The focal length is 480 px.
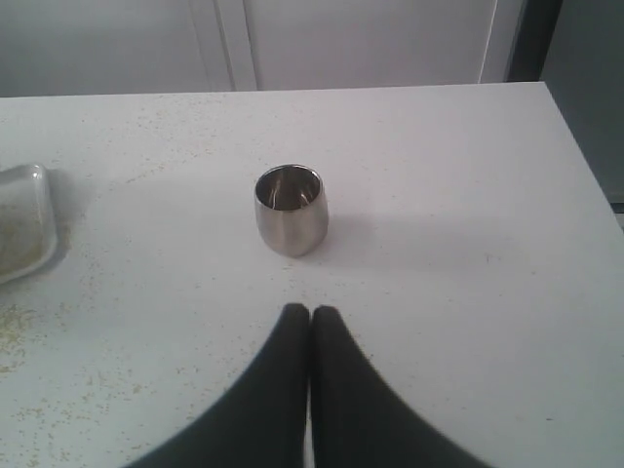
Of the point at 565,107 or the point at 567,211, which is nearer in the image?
the point at 567,211

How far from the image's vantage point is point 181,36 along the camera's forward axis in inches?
43.14

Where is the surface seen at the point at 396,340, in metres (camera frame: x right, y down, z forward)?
(0.076, 0.112, 0.428)

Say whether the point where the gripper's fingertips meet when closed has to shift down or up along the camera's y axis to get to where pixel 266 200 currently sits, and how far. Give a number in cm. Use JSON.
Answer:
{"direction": "up", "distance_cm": 4.6}

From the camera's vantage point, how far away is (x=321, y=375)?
0.086 meters

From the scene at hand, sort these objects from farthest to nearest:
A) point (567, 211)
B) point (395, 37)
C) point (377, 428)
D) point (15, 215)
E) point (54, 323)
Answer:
1. point (395, 37)
2. point (15, 215)
3. point (567, 211)
4. point (54, 323)
5. point (377, 428)

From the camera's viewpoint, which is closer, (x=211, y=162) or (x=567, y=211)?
(x=567, y=211)

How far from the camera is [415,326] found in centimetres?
43.6

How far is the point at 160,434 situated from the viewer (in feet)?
1.273

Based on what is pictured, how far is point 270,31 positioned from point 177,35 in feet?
0.694

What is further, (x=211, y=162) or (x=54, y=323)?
(x=211, y=162)

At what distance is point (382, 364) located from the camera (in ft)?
1.356

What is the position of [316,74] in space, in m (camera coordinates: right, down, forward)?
(0.013, -0.332, 1.142)

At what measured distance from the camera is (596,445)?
356mm

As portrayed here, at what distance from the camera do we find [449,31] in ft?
3.448

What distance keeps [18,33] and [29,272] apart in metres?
0.866

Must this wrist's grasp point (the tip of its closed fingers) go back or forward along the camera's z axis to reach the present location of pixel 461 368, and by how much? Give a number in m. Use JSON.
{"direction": "forward", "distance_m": 0.286}

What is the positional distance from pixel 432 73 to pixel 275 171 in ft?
2.513

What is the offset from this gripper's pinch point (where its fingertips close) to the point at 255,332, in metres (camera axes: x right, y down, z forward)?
(-0.050, 0.078, 0.324)

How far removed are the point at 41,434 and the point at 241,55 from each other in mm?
909

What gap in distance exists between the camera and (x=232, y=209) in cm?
55.9

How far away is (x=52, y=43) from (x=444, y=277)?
3.587 feet

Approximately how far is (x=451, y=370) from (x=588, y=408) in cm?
10.3

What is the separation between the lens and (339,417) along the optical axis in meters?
0.071

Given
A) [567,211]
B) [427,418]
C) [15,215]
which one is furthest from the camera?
[15,215]

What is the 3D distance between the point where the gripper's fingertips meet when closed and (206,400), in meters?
0.322

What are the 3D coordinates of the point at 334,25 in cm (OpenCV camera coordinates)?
(5.2, -41.4, 105.9)
